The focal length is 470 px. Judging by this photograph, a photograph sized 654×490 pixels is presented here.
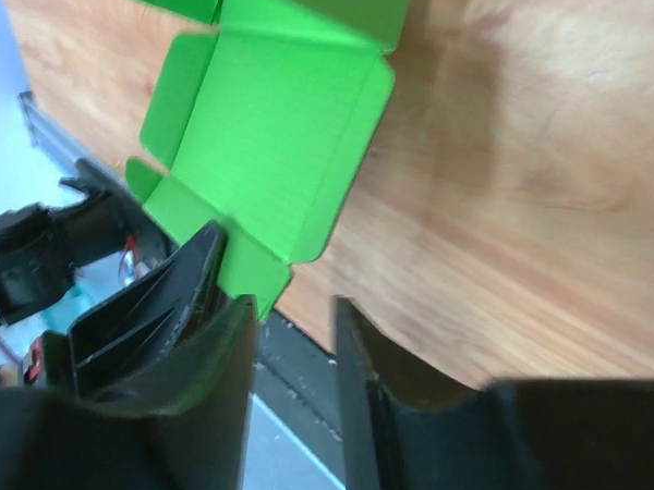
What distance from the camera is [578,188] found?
0.500 feet

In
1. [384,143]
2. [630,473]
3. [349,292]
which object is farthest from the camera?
[349,292]

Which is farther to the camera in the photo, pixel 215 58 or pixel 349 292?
pixel 349 292

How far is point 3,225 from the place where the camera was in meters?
0.388

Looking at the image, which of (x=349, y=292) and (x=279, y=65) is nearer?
(x=279, y=65)

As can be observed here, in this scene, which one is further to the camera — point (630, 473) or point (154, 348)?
point (154, 348)

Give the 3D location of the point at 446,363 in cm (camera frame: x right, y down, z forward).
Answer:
(5.7, 5.7, 22.8)

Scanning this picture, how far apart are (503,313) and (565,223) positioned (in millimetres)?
48

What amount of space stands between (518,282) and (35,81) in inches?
23.75

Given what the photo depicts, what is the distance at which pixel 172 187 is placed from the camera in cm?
23.3

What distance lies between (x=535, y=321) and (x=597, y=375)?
1.06 inches

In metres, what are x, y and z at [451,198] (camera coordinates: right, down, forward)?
(0.049, -0.018, 0.188)

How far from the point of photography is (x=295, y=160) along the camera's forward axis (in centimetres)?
17.7

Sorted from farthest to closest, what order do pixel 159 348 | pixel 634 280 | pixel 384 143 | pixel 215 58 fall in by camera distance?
pixel 215 58, pixel 384 143, pixel 159 348, pixel 634 280

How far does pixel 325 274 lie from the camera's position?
0.891ft

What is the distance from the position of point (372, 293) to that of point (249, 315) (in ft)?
0.442

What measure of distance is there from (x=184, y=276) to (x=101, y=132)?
0.328 m

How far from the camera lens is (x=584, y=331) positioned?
171 millimetres

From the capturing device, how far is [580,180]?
0.495 ft

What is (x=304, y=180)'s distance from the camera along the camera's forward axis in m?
0.171

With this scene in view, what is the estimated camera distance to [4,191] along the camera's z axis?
65.8 centimetres

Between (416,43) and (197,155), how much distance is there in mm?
113

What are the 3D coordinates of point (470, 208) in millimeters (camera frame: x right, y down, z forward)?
(55, -14, 184)
